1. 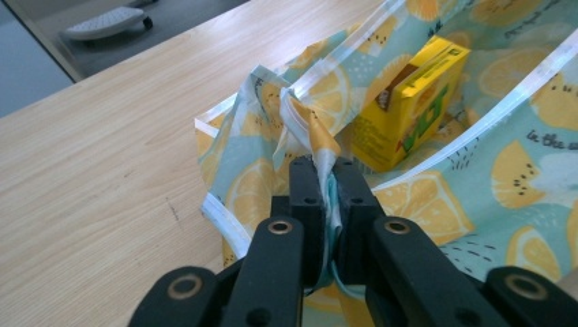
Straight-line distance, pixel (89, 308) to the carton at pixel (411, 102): 10.9 inches.
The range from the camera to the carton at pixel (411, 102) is 7.1 inches.
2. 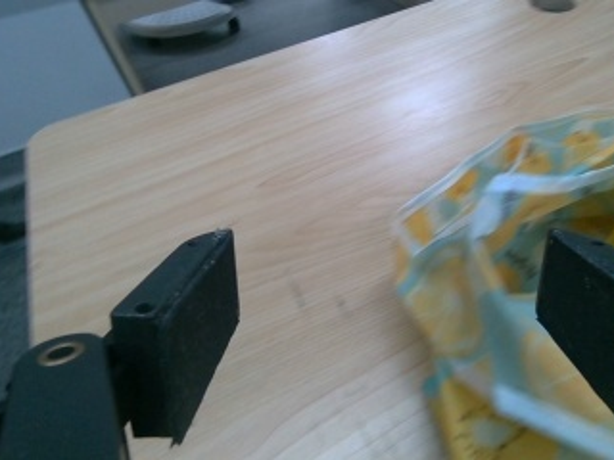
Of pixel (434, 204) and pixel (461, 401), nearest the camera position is pixel (461, 401).
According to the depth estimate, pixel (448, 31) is 16.8 inches from the camera.
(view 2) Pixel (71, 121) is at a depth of 15.9 inches.
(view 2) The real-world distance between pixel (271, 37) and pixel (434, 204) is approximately 65.9 inches.
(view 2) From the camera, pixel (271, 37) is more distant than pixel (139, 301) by 64.1 inches.
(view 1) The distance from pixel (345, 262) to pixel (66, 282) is 10.5 inches.
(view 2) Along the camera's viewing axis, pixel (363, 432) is 7.8 inches out.
